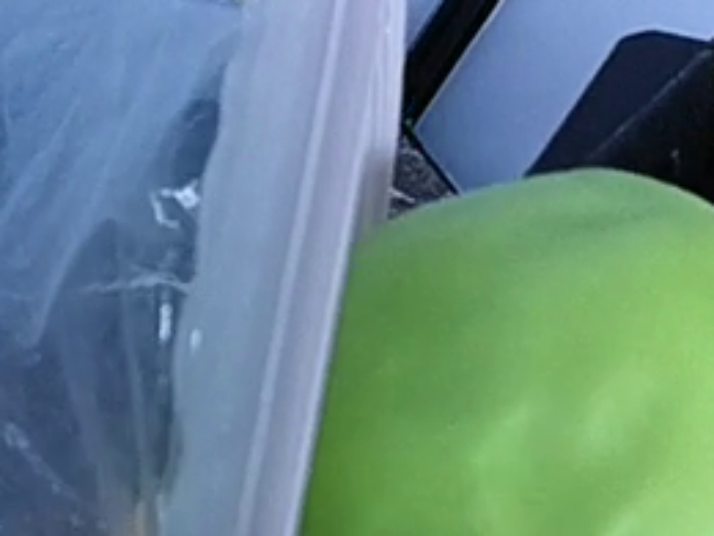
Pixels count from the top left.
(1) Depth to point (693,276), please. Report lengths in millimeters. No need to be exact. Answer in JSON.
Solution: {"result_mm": 77}
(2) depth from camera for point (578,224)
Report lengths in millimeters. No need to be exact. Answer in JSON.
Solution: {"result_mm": 84}
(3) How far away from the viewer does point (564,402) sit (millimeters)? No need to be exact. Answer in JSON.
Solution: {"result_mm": 71}
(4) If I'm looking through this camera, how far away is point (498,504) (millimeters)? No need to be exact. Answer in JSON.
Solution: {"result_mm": 68}
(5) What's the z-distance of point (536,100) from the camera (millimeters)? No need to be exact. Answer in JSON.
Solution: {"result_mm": 775}
